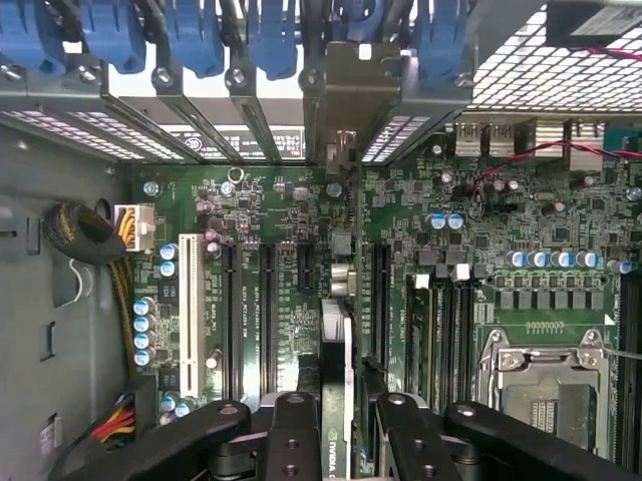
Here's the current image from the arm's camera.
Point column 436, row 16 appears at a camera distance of 0.09 meters.
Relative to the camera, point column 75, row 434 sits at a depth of 0.18 meters.
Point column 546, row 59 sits 0.13 meters from the camera.
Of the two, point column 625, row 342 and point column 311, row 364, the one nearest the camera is point column 311, row 364.
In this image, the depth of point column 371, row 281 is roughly 0.22 meters.
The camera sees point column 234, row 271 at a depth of 0.21 meters.
